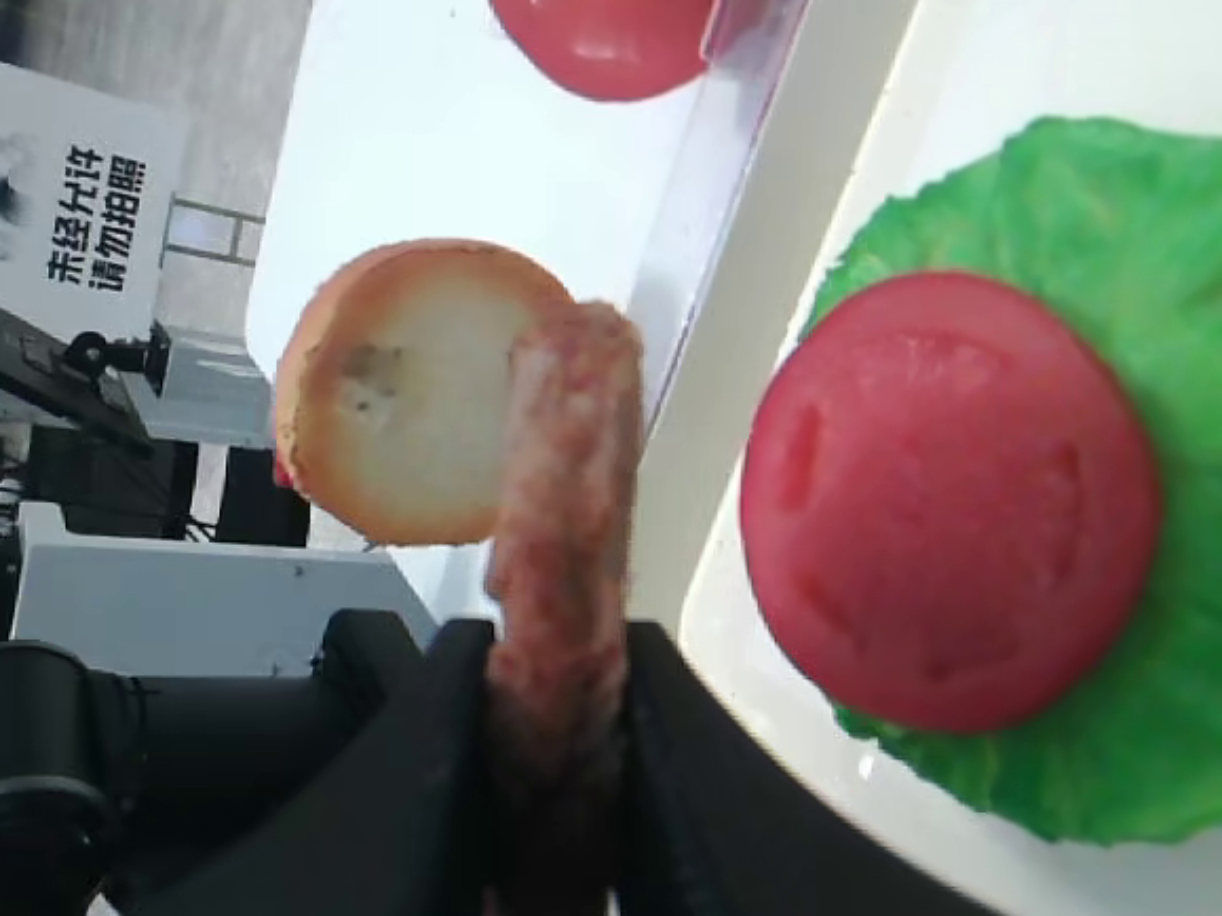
The real width of the red tomato slice near (952, 490) is roughly 8.0cm.
